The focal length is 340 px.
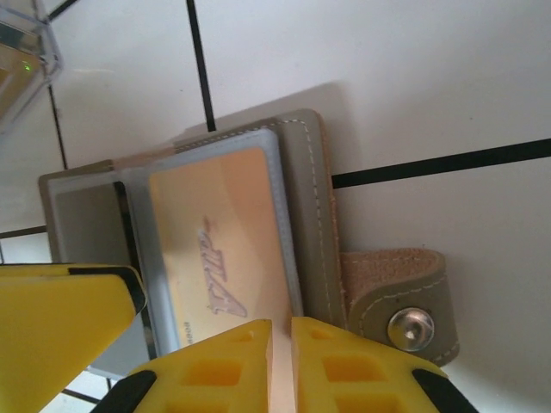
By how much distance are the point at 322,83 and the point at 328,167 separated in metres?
0.025

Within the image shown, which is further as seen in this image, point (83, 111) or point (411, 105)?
point (83, 111)

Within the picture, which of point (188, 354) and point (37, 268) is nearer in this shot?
point (188, 354)

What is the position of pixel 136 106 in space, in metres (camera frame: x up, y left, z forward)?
(0.043, 0.057, 0.139)

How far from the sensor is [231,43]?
0.112 metres

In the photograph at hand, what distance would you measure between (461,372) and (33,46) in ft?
0.710

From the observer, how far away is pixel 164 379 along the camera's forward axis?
0.201 ft

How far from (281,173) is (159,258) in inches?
2.46

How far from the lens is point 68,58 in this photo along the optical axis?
6.26 inches

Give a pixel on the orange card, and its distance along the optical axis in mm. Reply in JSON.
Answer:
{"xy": [214, 231], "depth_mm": 109}

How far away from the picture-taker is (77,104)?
16.0 cm

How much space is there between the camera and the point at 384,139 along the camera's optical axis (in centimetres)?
9.1

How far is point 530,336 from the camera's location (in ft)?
0.262

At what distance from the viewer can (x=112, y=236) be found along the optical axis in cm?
14.0

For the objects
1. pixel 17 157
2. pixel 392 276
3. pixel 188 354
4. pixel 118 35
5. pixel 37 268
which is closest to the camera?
pixel 188 354

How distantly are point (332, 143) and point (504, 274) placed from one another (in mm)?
55

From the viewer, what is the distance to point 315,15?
0.316 feet

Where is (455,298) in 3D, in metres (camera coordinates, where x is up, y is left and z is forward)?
(-0.023, -0.047, 0.087)
